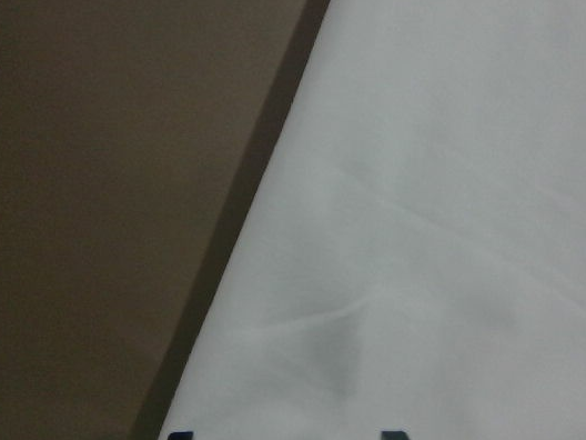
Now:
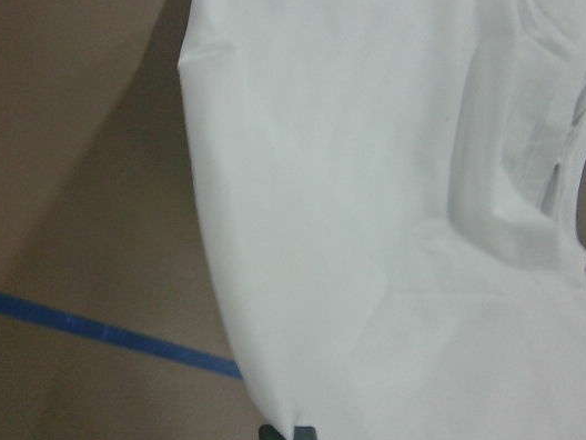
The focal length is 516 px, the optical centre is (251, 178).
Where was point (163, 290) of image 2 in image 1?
out of view
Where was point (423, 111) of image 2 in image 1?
out of view
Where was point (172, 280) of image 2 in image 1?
out of view
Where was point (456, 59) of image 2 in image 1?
out of view
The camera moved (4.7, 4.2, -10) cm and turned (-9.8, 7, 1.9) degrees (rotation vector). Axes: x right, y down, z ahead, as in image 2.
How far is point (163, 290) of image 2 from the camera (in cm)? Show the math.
In image 1: out of view, so can't triangulate
Depth by eye ≈ 29.1 cm
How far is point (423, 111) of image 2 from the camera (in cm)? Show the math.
In image 1: out of view, so can't triangulate
Depth by eye ≈ 33.0 cm
